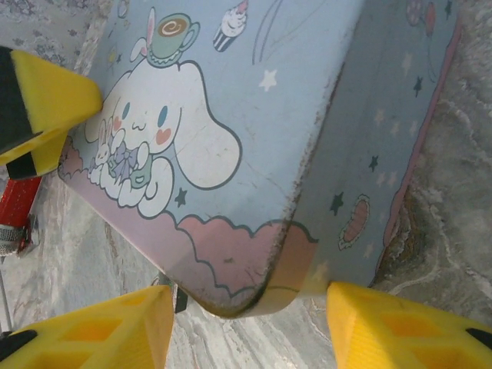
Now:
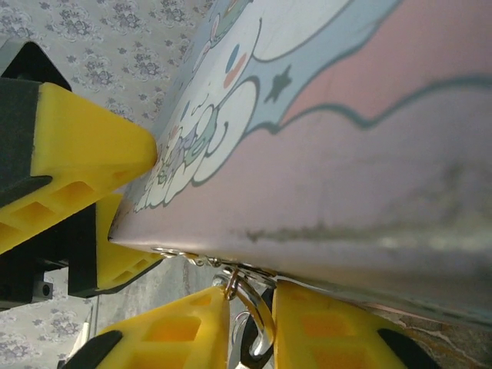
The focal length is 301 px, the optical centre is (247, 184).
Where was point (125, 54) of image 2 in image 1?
out of view
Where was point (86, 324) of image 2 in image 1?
out of view
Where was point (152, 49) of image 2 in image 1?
out of view
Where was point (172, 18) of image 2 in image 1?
out of view
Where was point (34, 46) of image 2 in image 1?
out of view
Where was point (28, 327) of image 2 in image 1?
out of view
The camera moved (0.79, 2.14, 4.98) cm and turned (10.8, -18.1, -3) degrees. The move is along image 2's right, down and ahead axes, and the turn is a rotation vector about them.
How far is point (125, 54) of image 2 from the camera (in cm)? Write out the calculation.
In image 1: out of view, so can't triangulate
Depth ≈ 54.9 cm
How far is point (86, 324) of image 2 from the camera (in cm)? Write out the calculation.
In image 1: out of view, so can't triangulate
Depth ≈ 56.2 cm
